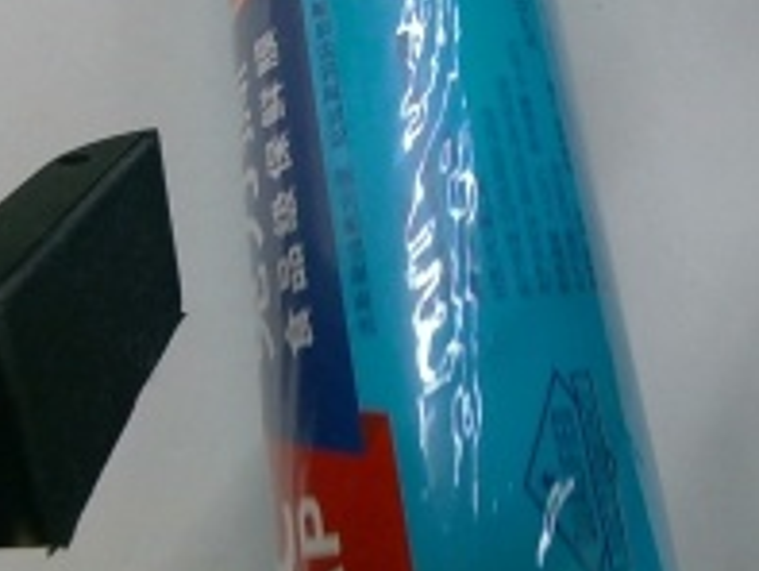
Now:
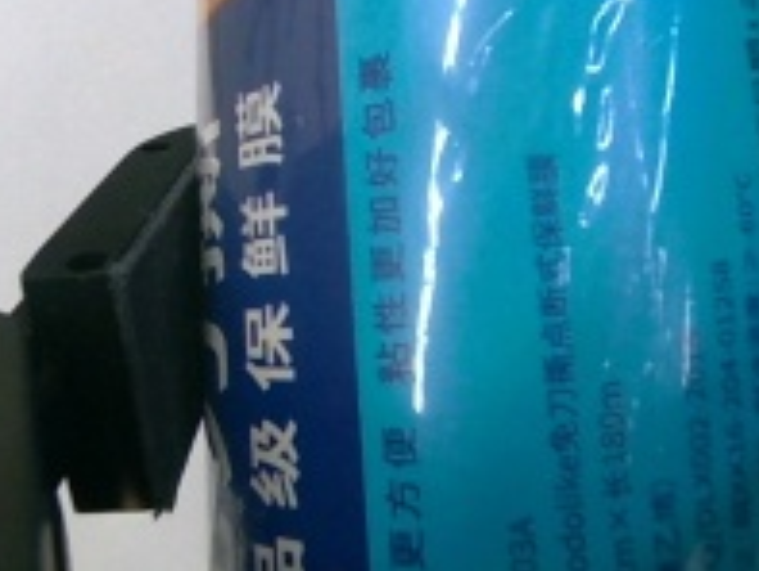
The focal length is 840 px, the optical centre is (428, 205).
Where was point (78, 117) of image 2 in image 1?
out of view
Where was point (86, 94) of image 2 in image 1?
out of view
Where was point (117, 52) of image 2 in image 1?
out of view
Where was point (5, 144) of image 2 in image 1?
out of view
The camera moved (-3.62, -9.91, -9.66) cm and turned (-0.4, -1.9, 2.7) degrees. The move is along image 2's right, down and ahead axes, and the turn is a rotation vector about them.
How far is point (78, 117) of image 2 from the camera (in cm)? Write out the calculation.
Match in image 1: out of view, so can't triangulate
Depth ≈ 31.4 cm
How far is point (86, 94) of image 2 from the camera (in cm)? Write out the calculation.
Match in image 1: out of view, so can't triangulate
Depth ≈ 31.7 cm
